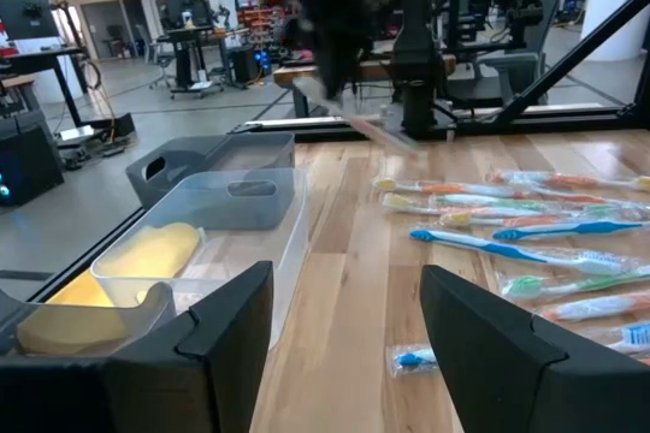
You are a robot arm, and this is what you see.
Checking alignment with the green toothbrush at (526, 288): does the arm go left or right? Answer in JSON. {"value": "right"}
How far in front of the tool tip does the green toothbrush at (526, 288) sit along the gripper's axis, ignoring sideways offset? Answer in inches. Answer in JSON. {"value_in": 7.3}
